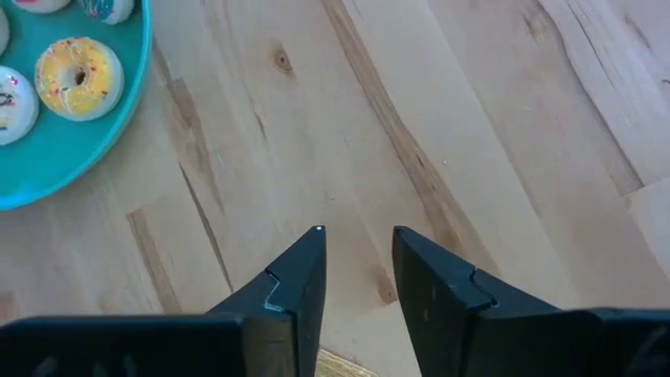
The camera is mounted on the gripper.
To line up with the donut at (x=77, y=68), the gripper must shift left.
In the pointing direction, the distance still to close between the jaws and the donut at (x=77, y=68) is one hundred eleven millimetres.
In the tool frame, the up-or-down offset from the tool line to the donut at (x=77, y=68) is fifty-two millimetres up.
